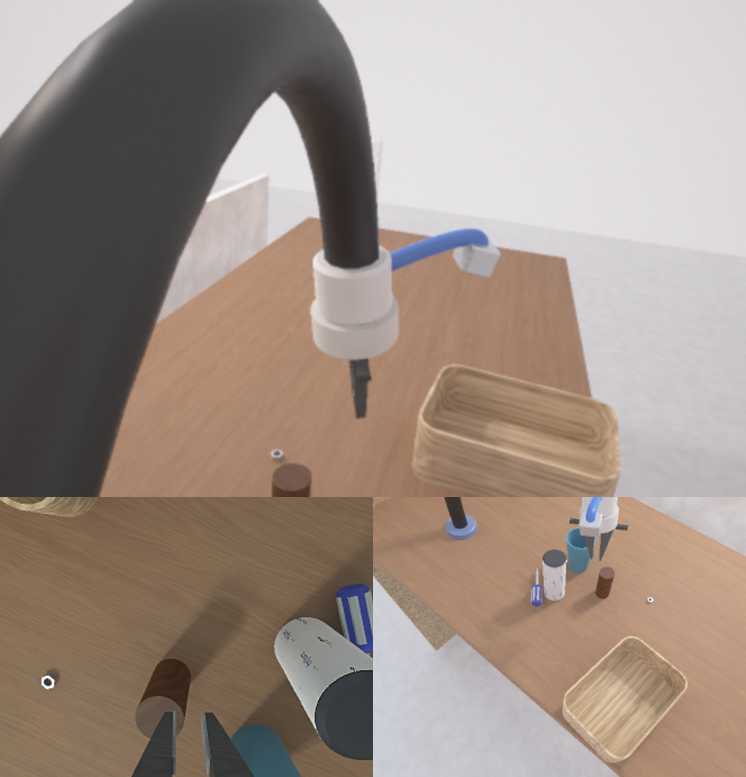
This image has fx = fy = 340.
Camera distance of the cylinder seen at column 164, row 696 (m)? Digits only.
0.250

Is the screwdriver seen at column 359, row 616 or the can seen at column 346, row 692 the nearer one?
can

What's the camera depth reading for the nut seen at column 46, row 683 (m)? Digits only.
0.341

closest to cam between point column 343, row 497 and point column 2, row 605?
point column 343, row 497

Say the depth of point column 165, row 650. Measure in m. Digits only.
0.325

Say the depth of point column 10, row 671. Measure in m. Digits only.
0.344

